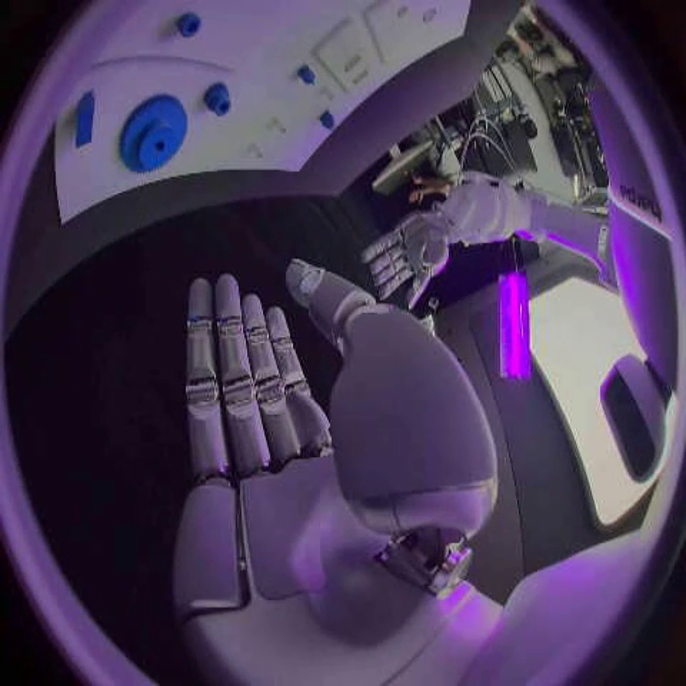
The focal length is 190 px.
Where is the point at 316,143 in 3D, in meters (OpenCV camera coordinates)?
(-0.039, -0.301, 0.291)

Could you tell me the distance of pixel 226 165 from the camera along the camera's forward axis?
0.630 ft

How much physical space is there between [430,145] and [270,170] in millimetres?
1604

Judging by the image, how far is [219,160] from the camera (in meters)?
0.176

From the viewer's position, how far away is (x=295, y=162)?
309 mm

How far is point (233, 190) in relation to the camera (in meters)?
0.262

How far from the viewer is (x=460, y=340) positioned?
7.780 feet

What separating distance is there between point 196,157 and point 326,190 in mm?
532

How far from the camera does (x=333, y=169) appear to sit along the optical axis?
1.521 ft

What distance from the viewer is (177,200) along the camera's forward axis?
17.8 centimetres

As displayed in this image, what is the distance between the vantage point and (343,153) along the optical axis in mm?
404

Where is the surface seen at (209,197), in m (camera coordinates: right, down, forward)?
(-0.198, -0.180, 0.229)

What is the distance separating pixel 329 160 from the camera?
0.399 meters

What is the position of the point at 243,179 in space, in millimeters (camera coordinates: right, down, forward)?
(-156, -218, 257)
